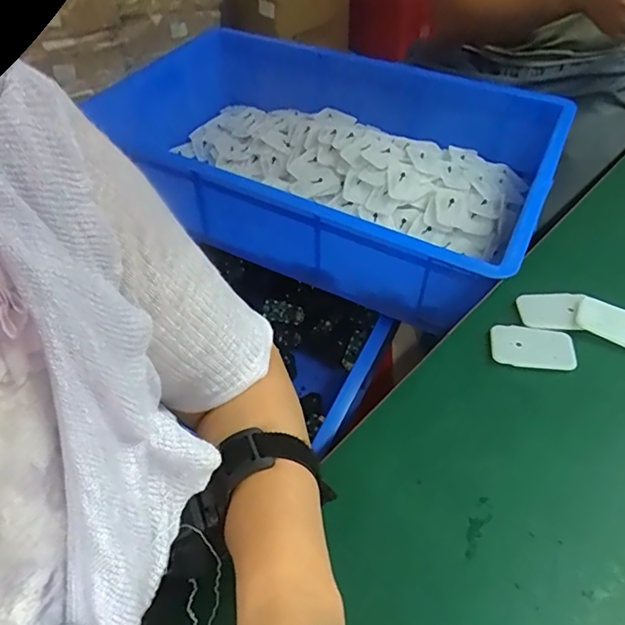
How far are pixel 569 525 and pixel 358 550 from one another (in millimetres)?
144

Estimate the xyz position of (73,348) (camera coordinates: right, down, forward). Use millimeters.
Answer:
(-88, 13, 186)

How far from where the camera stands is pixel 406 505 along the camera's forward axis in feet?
1.216

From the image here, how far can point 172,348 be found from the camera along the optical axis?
27.8cm

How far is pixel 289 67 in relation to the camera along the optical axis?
2.868 ft

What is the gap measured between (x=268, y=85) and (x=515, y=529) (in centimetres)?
81.7

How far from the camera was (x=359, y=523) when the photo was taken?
36.5cm

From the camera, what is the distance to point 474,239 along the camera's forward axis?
0.658 m

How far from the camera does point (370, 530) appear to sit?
0.360 metres

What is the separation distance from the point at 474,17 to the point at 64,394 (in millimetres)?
940

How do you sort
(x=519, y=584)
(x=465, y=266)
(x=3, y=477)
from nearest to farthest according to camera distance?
(x=3, y=477) < (x=519, y=584) < (x=465, y=266)

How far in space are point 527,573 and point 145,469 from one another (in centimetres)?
25.4

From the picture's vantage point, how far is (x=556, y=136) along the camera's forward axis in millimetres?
670

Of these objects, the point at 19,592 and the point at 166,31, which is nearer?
the point at 19,592

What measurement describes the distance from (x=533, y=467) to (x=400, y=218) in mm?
396

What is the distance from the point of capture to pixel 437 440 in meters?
0.402

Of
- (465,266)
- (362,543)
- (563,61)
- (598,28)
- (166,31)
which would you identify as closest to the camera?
(362,543)

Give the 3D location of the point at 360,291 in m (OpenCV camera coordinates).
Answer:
(0.062, -0.027, 0.640)

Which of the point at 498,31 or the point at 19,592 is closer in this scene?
the point at 19,592

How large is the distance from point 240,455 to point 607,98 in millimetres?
839

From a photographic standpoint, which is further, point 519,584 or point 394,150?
point 394,150

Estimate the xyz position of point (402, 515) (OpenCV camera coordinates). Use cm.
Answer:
(6.6, 14.7, 36.5)

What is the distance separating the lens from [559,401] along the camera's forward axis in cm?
41.3
